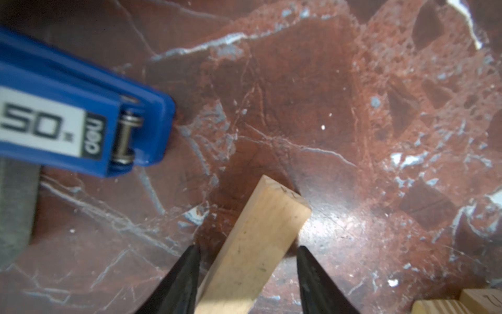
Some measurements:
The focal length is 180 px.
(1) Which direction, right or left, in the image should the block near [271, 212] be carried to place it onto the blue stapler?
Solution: left
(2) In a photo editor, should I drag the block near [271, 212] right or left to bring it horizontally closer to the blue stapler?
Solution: left
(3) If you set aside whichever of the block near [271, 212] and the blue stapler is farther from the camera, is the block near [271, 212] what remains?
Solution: no
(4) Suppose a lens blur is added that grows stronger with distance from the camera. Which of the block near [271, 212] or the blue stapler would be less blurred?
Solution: the blue stapler
